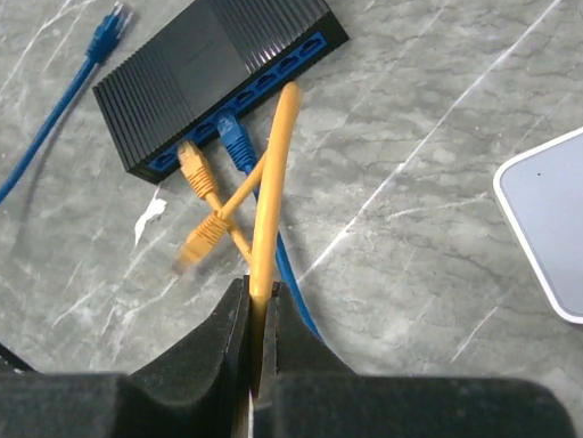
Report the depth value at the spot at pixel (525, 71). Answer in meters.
It's about 0.227 m away.
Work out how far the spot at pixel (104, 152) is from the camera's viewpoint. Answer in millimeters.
Maybe 321 mm.
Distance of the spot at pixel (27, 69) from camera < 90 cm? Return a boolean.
true
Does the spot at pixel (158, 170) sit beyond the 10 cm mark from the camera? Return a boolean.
true
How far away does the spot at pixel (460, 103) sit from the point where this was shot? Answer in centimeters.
The spot at pixel (460, 103) sits about 23.6 cm away.
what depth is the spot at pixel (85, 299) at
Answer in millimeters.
Around 305 mm.
